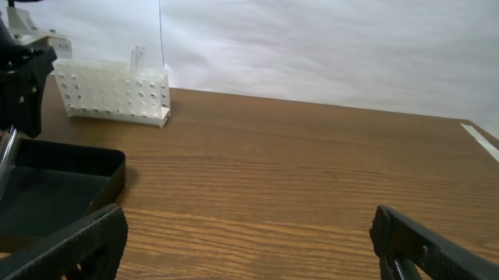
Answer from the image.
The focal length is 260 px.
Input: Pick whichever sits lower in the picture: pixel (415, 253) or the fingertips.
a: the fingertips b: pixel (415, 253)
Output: b
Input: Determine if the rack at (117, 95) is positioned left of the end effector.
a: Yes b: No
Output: a
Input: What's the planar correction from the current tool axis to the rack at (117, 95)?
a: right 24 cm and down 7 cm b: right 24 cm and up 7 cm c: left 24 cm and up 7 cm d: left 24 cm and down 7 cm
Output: d
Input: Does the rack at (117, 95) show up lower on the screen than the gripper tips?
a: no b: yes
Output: a
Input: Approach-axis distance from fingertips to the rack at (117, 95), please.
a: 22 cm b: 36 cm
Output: b
